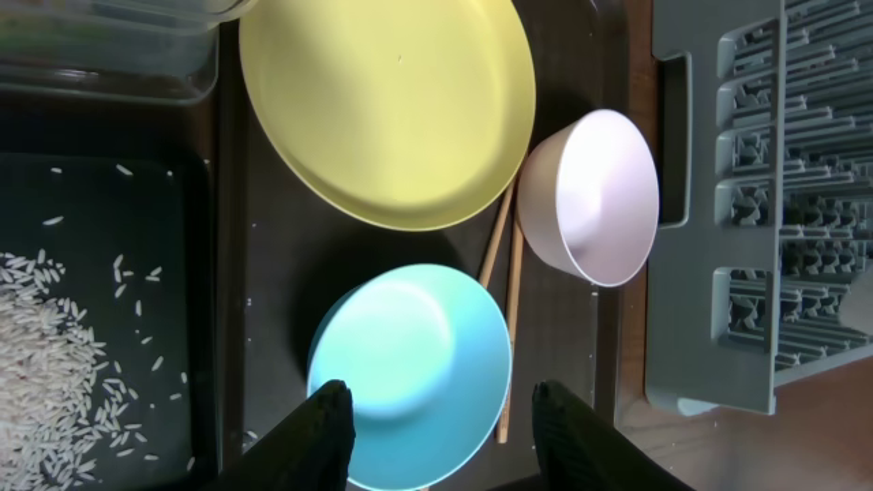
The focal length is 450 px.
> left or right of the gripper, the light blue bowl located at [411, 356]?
left
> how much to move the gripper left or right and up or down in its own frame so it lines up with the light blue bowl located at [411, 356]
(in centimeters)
1.7 to the left, 10.9 down
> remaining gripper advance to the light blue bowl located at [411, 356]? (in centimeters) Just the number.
14.5
